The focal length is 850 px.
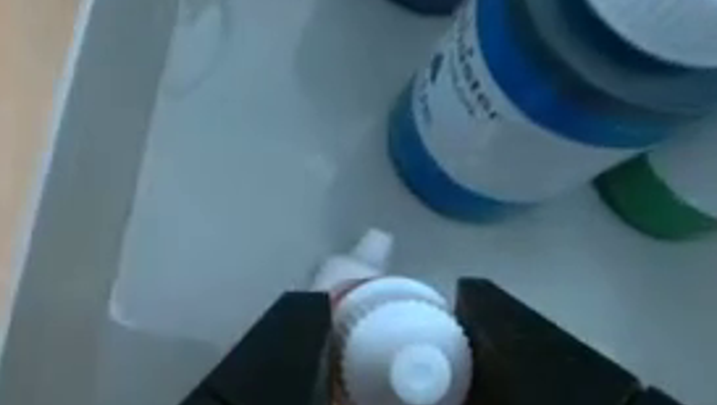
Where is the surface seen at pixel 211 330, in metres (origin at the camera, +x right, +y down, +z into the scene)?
(-0.027, 0.023, 0.155)

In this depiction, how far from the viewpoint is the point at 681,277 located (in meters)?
0.176

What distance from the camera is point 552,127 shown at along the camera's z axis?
0.370ft

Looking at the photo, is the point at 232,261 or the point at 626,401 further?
the point at 232,261

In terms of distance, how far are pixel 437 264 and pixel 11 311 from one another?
0.085m

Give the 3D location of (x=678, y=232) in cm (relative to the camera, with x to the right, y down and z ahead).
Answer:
(6.2, 0.6, 17.0)

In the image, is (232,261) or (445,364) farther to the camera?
(232,261)

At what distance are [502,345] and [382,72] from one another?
0.317 feet

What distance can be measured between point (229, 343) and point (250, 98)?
0.157 feet

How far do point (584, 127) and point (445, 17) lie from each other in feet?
0.249

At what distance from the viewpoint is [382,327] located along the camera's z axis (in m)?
0.091

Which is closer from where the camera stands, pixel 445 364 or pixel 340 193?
pixel 445 364

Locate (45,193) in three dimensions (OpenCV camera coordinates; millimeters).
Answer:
(-41, -1, 110)

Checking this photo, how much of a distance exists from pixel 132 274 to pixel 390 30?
7.2 cm

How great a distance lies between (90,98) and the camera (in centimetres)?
12.1

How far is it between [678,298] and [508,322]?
3.70 inches

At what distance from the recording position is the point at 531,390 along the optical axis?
0.078 meters

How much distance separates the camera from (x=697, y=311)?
0.175 metres

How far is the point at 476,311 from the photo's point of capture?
97 mm

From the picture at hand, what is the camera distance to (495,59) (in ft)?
0.364

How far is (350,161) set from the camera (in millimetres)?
169
